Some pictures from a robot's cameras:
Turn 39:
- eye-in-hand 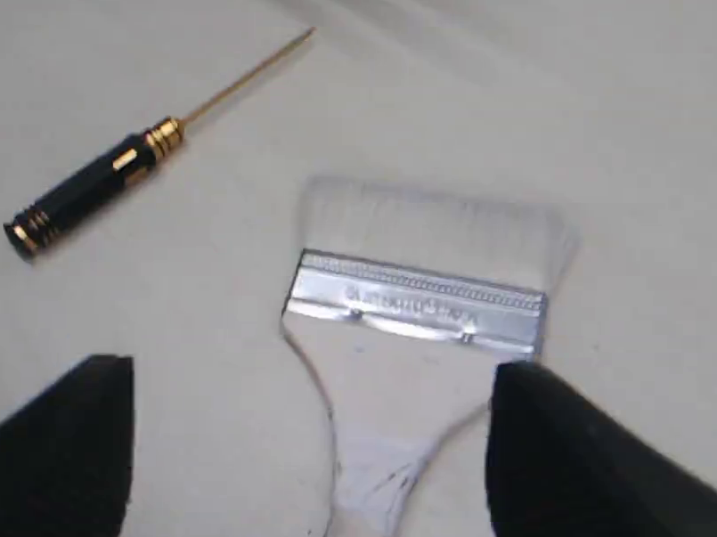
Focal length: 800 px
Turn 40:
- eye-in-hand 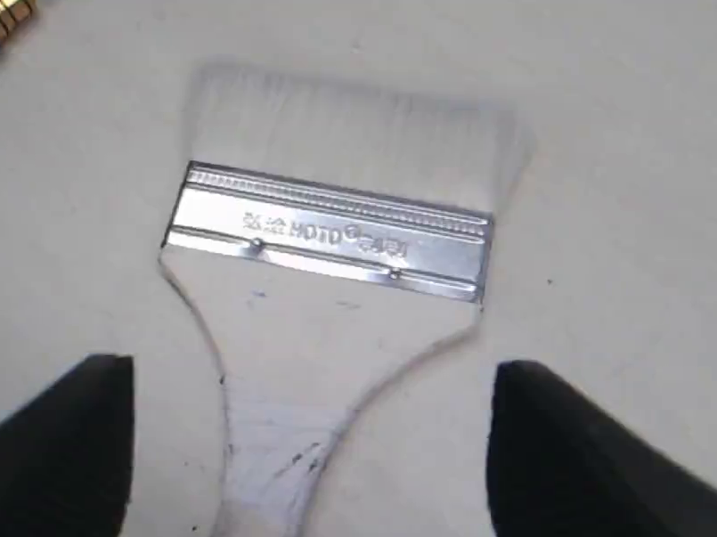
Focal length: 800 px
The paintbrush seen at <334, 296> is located 4.4 in from the end effector's fingertips.
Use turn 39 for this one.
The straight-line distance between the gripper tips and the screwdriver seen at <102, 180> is 9.2 in.
